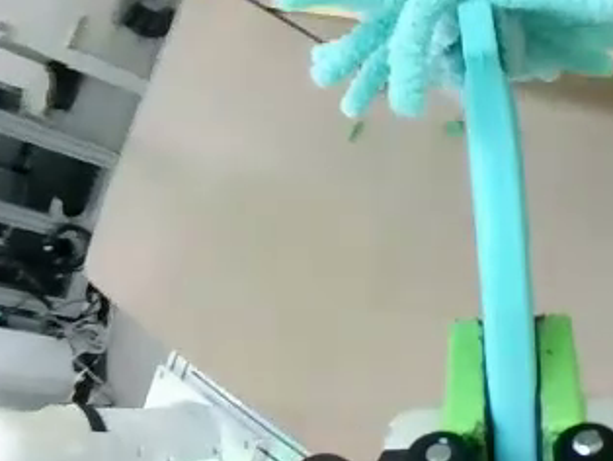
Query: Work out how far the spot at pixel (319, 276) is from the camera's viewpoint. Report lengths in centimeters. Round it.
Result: 71 centimeters
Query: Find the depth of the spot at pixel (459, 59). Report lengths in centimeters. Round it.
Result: 13 centimeters
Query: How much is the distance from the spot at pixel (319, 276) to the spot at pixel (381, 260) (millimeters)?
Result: 76 millimeters
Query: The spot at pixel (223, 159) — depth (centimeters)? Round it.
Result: 84 centimeters
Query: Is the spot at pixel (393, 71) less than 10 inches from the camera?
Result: yes
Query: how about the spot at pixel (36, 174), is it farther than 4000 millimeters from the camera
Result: no
